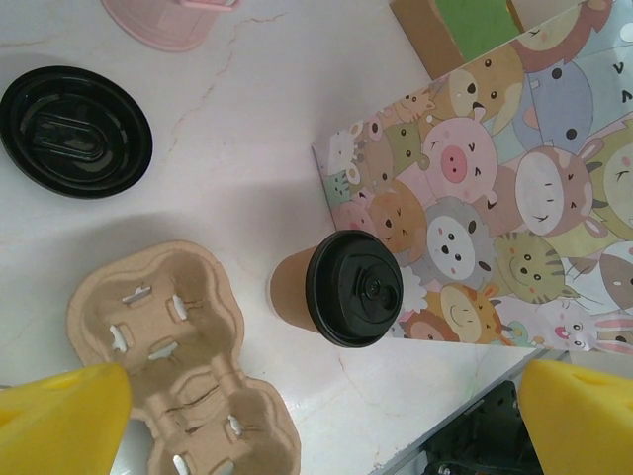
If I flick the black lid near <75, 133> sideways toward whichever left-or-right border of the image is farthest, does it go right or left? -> right
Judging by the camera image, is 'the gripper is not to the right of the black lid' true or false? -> false
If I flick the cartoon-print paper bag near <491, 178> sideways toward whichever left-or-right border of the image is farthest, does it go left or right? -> left
